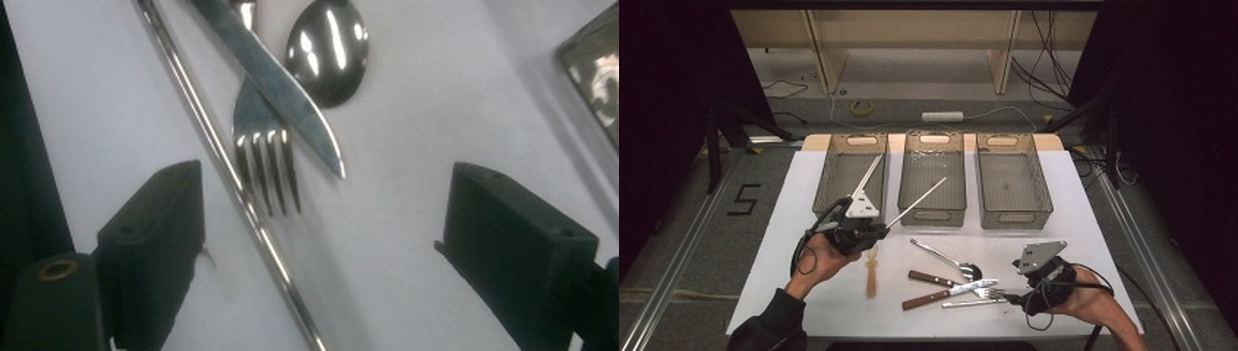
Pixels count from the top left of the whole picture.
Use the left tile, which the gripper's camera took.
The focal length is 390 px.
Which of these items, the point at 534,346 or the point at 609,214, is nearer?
the point at 534,346

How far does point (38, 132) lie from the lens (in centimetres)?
15.7

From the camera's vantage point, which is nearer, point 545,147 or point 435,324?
point 435,324

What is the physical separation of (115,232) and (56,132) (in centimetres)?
11.8

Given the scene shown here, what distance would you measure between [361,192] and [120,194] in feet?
0.33

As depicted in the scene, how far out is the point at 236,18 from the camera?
175 millimetres

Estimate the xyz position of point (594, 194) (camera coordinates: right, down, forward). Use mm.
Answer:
(132, 9, 189)

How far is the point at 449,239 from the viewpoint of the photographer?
0.10 m

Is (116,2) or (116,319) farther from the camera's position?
(116,2)

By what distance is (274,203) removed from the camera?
16.6 centimetres

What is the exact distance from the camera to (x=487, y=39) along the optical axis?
7.95 inches

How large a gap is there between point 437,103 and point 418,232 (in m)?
0.06

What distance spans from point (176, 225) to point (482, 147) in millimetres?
152

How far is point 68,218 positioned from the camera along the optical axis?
0.498 feet

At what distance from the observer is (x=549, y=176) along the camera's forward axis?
0.19m

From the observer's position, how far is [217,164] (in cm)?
16.5

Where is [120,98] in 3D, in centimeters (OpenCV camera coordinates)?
(-8.2, -3.3, 16.6)
